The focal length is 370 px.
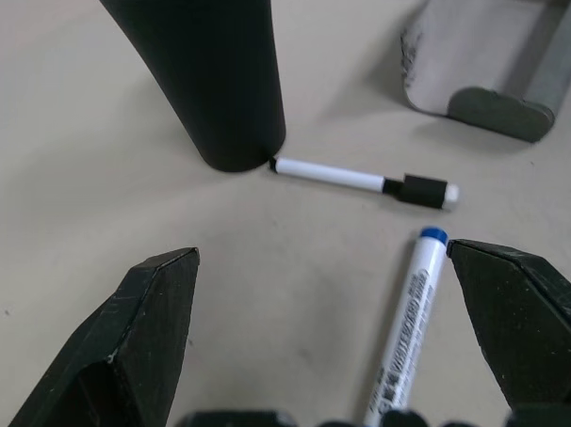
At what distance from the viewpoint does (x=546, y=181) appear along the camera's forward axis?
0.193 metres

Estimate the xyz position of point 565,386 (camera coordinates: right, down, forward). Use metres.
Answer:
(0.048, 0.030, 0.062)

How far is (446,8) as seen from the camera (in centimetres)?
25.0

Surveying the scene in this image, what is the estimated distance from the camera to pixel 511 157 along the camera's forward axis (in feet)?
0.671

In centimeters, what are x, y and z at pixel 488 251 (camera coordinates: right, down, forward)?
(4.8, 0.9, 8.7)

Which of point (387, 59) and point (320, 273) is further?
point (387, 59)

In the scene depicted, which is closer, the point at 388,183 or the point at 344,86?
the point at 388,183

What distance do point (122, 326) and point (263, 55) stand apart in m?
0.151

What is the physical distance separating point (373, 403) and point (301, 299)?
0.055m

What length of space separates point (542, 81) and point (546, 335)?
188 mm

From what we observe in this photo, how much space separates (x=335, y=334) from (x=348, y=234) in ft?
0.170

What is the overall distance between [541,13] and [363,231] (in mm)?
225

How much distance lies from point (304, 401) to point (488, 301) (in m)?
0.096

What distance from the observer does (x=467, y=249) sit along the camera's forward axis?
3.75 inches

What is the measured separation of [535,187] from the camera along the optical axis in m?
0.192

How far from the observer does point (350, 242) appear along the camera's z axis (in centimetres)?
19.1

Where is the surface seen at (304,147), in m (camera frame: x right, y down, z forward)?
(0.012, -0.041, 0.231)

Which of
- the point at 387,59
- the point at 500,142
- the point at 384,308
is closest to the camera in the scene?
the point at 384,308

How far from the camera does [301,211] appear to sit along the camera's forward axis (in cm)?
20.4

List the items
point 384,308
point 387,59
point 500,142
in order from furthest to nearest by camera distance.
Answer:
point 387,59 → point 500,142 → point 384,308

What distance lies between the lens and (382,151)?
22.0cm

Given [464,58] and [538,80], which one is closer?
[538,80]

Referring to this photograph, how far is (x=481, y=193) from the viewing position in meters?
0.195
